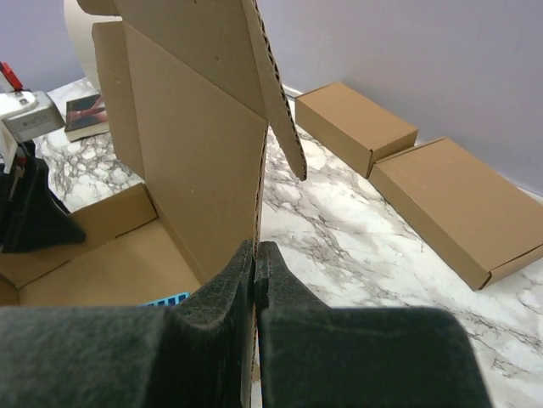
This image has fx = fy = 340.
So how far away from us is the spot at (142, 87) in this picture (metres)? 0.31 m
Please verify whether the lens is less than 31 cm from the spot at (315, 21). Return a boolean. false
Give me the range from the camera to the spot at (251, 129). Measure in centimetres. 16 cm
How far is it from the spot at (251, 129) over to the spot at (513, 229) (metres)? 0.36 m
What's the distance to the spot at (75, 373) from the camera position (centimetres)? 3 cm
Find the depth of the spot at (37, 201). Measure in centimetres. 32 cm
